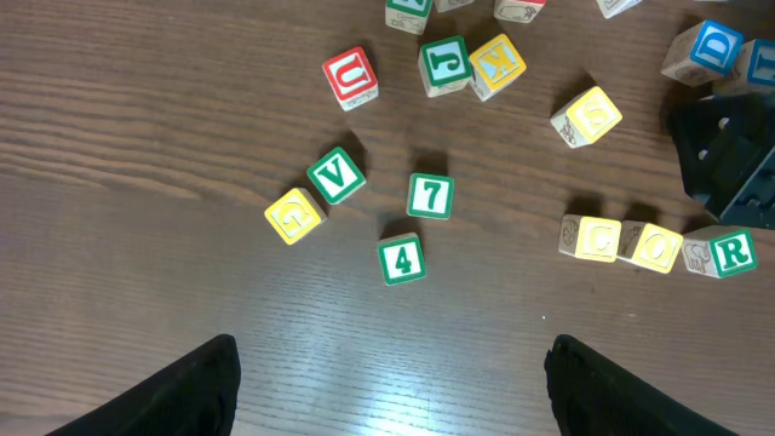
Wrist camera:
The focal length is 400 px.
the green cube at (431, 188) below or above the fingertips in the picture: Above
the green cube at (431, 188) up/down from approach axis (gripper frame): Down by 3.0 centimetres
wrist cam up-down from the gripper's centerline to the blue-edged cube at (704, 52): Up by 5.7 centimetres
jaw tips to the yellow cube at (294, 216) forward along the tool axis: 17.8 centimetres
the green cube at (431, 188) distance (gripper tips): 19.1 centimetres
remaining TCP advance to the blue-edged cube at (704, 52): 22.5 centimetres
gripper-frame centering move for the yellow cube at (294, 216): Left by 6.7 centimetres, down by 4.8 centimetres
